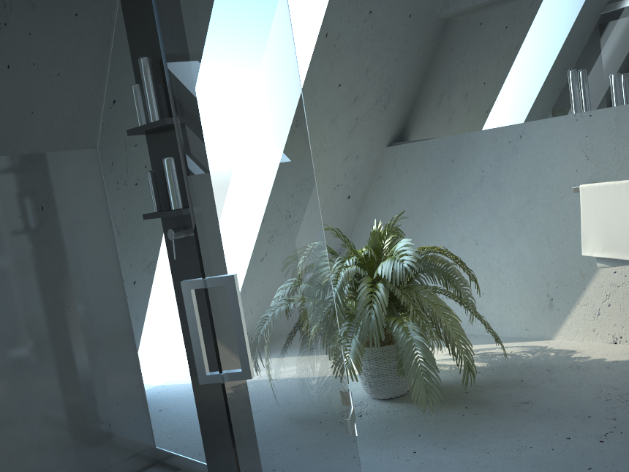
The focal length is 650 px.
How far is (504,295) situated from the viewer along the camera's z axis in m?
3.79

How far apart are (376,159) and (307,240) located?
2.67 meters

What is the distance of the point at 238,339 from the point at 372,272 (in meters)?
2.23

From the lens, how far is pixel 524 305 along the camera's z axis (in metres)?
3.71

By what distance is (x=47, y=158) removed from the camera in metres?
2.57

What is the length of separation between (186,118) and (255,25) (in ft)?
1.85

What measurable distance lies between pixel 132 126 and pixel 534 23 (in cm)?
226

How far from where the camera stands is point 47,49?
2.34 metres

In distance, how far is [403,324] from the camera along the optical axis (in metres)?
2.72

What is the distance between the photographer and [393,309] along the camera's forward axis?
297 centimetres

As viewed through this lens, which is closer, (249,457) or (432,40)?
(249,457)

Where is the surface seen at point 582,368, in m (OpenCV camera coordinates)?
(1.30, 0.64, 3.09)

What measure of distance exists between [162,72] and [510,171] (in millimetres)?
2162

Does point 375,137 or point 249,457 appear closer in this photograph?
point 249,457

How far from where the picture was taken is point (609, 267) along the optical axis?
10.4 ft

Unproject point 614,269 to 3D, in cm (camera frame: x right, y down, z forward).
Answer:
(155, 17, 331)

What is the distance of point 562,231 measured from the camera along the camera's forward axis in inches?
137

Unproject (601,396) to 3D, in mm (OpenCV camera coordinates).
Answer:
(1228, 688, 2722)

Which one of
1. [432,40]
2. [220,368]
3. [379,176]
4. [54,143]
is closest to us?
[220,368]

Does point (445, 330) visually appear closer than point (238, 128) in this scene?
No

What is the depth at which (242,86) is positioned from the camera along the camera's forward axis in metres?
1.22

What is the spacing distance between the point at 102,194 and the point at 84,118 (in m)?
0.32

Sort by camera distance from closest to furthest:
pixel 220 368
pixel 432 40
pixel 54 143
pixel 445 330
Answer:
1. pixel 220 368
2. pixel 54 143
3. pixel 445 330
4. pixel 432 40
